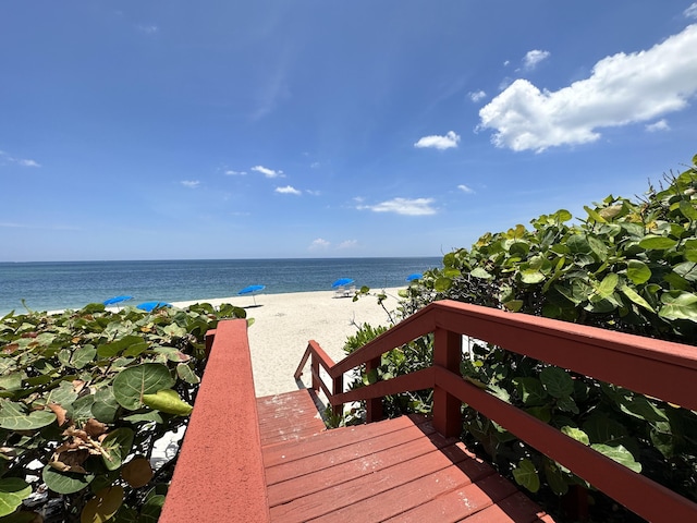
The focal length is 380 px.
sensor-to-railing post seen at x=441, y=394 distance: 8.9 feet
